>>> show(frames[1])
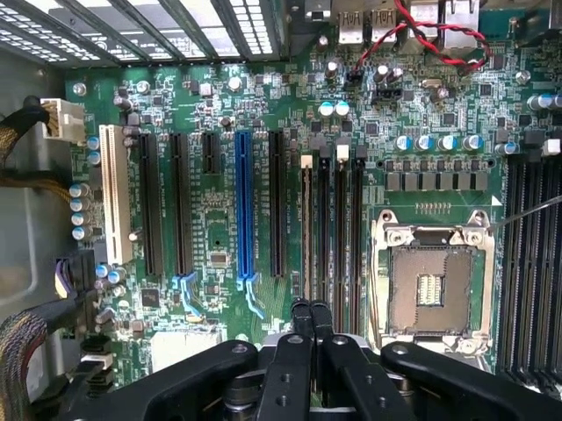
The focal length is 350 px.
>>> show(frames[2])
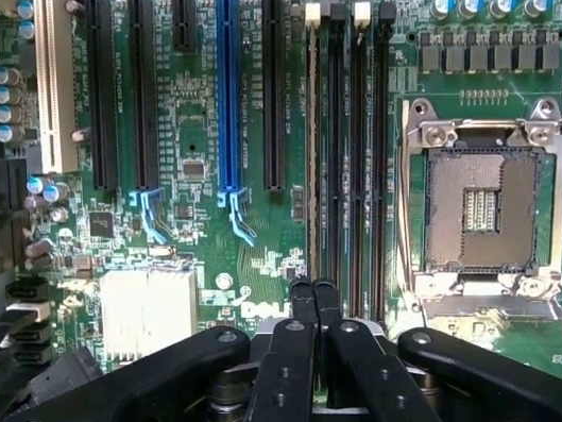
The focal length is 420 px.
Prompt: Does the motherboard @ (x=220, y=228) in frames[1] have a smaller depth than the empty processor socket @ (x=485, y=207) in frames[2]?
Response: Nope

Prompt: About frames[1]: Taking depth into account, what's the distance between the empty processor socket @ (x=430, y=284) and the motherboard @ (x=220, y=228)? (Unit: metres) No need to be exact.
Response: Roughly 0.14 metres

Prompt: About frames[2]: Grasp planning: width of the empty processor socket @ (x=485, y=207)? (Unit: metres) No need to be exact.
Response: Roughly 0.05 metres

